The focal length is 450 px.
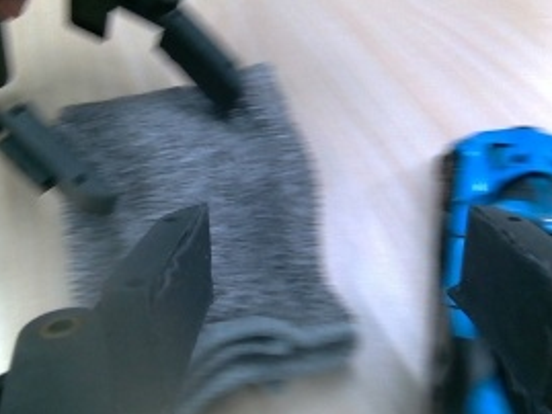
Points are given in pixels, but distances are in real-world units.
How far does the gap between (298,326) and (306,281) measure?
17mm

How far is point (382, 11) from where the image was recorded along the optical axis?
260 mm

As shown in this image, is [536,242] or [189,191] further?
[189,191]

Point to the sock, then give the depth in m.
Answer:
(193,187), 0.163 m

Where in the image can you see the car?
(542, 179)

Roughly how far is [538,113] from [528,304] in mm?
166

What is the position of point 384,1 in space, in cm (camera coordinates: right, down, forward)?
(6.6, -12.5, 26.6)

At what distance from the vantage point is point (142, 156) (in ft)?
0.56

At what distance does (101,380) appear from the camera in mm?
51

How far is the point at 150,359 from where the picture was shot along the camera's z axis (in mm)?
64

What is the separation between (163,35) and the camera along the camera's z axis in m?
0.18

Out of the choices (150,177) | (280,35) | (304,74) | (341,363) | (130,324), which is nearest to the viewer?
(130,324)

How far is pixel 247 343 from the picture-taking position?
0.431 feet

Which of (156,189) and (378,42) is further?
(378,42)

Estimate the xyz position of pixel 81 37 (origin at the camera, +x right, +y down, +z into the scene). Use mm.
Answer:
(-118, -103, 278)

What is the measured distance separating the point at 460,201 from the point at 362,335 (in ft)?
0.19

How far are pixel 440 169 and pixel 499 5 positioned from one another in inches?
5.25

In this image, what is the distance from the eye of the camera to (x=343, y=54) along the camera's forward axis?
0.24 metres

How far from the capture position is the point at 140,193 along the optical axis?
16.4 cm
